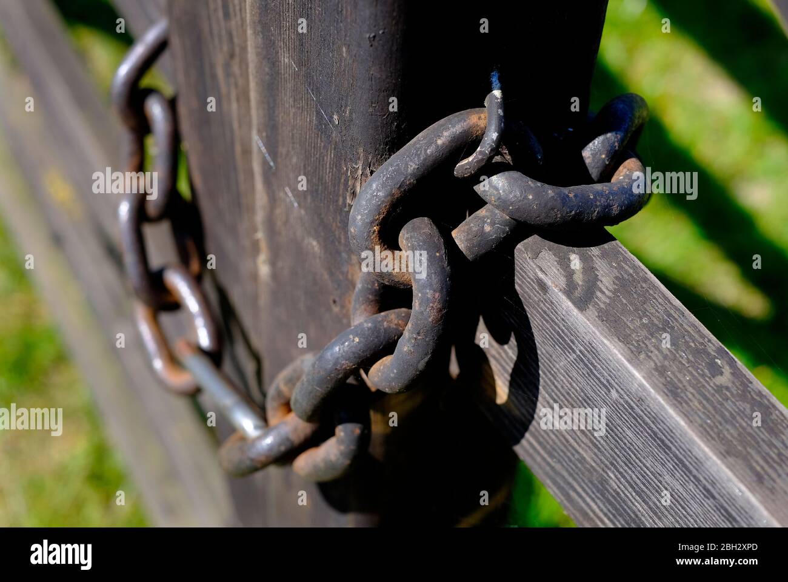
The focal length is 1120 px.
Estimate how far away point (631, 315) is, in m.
0.349
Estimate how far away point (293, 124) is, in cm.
39.5
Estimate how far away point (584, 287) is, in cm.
35.2
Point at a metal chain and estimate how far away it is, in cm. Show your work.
Location: (373, 230)
Opposite edges: (148, 352), (633, 155)
Span in pixels = √((633 - 148)² + (352 - 155)²) = 523 px
Physical span ≈ 17.0 cm
Distance from the camera = focal length · physical span / span in pixels = 1120 · 17.0 / 523 = 36.4 cm
